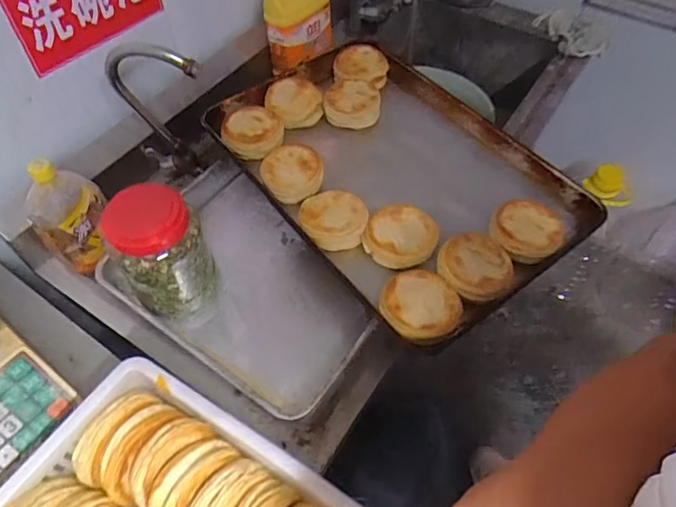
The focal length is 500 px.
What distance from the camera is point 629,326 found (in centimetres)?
175.4

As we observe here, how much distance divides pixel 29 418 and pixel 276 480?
31.5 cm

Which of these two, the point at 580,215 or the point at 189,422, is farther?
the point at 580,215

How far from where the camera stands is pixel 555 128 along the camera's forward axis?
1598 millimetres

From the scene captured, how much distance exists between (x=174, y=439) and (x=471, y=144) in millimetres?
697

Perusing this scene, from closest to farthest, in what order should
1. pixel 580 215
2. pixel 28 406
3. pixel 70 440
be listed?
1. pixel 70 440
2. pixel 28 406
3. pixel 580 215

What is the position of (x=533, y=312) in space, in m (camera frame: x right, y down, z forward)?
(0.668, 0.203, 1.717)

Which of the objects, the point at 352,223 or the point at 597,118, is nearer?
the point at 352,223

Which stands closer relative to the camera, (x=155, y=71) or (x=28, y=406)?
(x=28, y=406)

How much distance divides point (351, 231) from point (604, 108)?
1.164 meters

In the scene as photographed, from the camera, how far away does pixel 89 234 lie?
776 millimetres

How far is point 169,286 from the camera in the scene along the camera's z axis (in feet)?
2.331

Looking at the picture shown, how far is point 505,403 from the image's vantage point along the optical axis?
1.516 metres

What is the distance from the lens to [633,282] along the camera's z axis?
185.5cm

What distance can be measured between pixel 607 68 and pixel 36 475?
156.0cm

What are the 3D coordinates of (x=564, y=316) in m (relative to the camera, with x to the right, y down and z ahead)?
(0.782, 0.217, 1.738)

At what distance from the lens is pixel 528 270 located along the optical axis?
78.0 cm

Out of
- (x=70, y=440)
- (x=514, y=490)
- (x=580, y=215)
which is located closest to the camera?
(x=514, y=490)

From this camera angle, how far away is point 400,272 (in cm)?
76.7

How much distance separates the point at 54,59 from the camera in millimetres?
768

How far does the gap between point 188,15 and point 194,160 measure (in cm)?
35.5

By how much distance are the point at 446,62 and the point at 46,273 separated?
1.157 m

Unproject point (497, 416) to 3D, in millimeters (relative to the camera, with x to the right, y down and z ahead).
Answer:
(466, 476, 1471)
